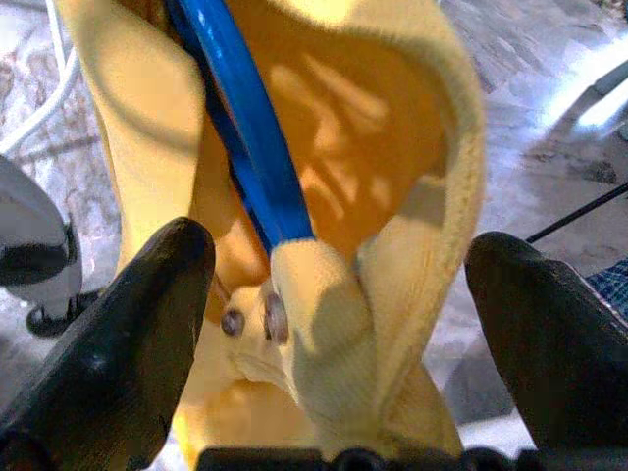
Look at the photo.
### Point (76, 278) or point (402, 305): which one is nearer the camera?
Point (402, 305) is nearer.

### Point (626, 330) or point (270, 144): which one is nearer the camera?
Point (626, 330) is nearer.

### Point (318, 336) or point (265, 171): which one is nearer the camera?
Point (318, 336) is nearer.

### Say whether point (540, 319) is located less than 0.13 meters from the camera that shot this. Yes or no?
yes

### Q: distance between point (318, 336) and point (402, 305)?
My estimate is 0.015 meters.

